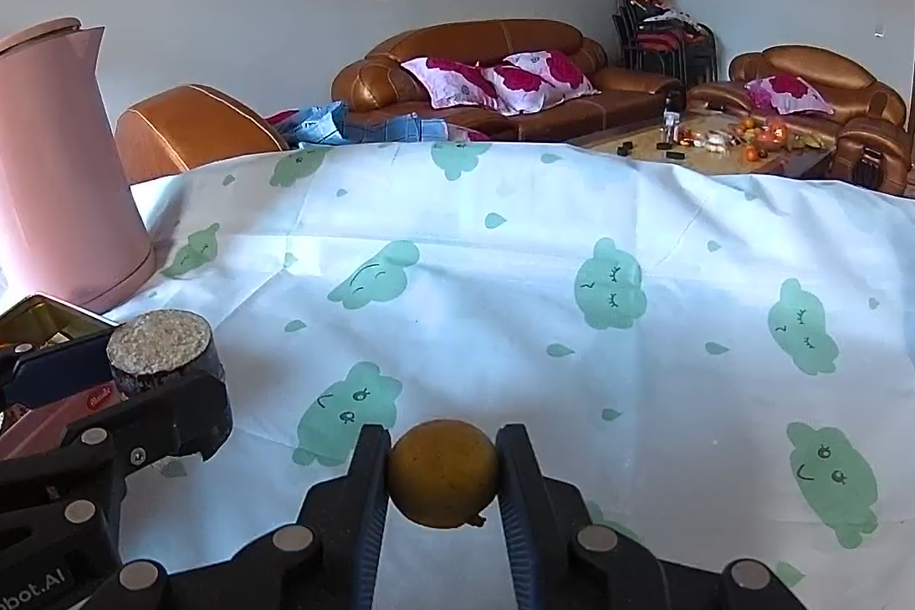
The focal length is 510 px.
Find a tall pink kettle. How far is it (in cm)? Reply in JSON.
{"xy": [48, 167], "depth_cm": 28.2}
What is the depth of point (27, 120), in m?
0.257
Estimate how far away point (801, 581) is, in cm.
12.6
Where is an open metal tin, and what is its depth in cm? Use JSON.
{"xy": [40, 314], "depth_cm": 28.2}
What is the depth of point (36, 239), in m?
0.295
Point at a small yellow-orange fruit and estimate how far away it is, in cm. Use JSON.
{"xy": [442, 464], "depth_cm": 10.3}
